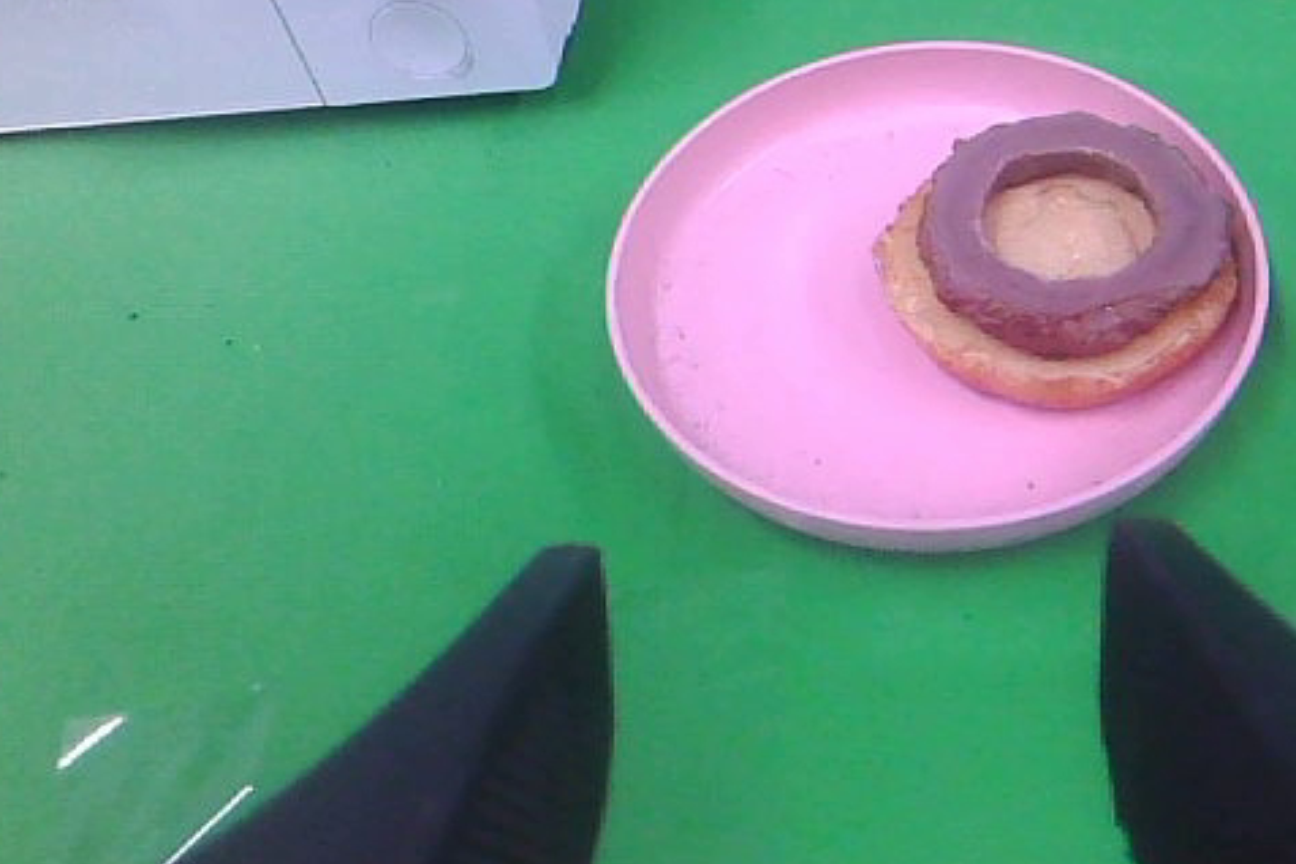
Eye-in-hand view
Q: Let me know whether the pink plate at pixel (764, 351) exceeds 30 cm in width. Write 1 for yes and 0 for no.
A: 0
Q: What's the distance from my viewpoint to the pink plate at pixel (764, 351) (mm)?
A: Estimated at 454 mm.
